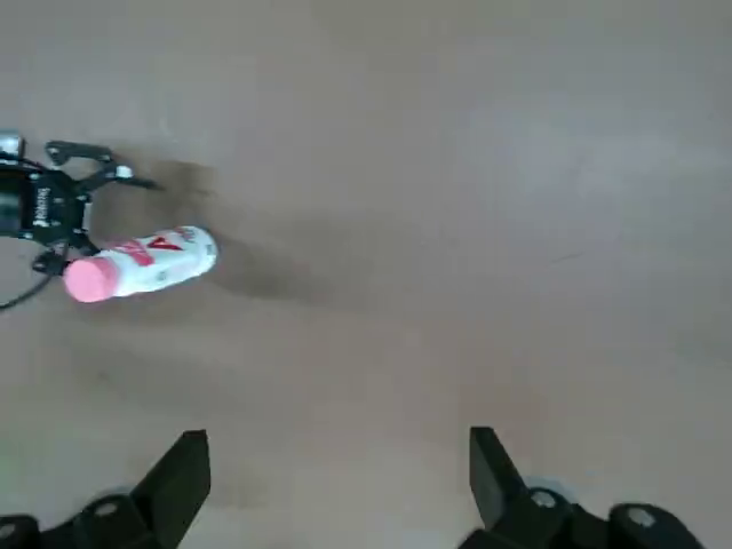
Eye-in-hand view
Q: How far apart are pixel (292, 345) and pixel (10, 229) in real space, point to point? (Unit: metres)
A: 0.328
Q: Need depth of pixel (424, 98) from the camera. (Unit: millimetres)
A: 507
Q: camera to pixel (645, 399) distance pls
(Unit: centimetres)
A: 55.0
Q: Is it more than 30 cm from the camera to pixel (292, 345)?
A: Yes
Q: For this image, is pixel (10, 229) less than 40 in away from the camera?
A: Yes
